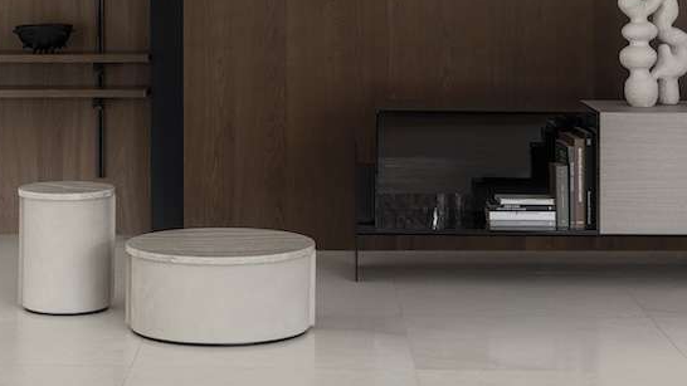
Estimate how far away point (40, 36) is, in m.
8.483
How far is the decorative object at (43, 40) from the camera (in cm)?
854.5
